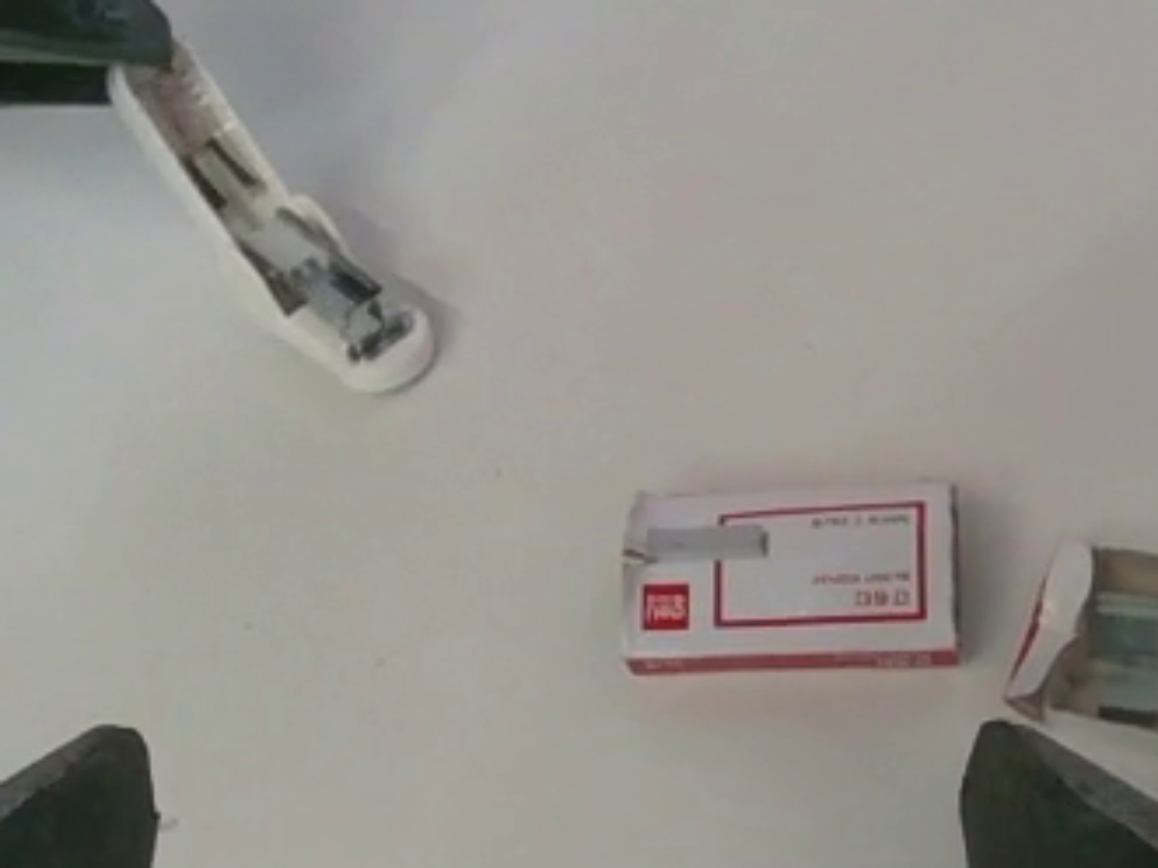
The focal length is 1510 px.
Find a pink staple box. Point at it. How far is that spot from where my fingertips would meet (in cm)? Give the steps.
Where the fingertips would meet: at (557, 756), depth ≈ 14.9 cm
Pink staple box: at (774, 579), depth ≈ 30.5 cm
Forward = object depth - fingertip depth = 30.5 - 14.9 = 15.6 cm
Right of the fingertips ≈ 4.2 cm
Down from the fingertips ≈ -1.8 cm
Total distance = √(forward² + right² + down²) = √(15.6² + 4.2² + (-1.8)²) = 16.3 cm
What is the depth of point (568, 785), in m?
0.312
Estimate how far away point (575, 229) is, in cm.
39.9
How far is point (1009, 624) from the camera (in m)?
0.304
